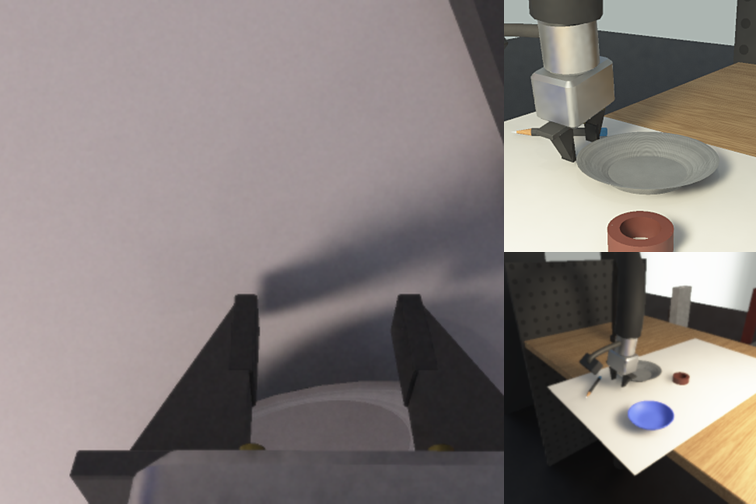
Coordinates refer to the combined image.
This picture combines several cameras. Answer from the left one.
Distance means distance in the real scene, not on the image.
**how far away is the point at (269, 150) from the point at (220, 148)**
1.1 cm

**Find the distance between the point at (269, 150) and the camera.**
11.9 cm

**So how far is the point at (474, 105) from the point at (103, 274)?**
10.1 cm

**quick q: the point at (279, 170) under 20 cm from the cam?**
Yes

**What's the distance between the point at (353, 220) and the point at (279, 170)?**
2.6 cm

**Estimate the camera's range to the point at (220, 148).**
11.7 cm

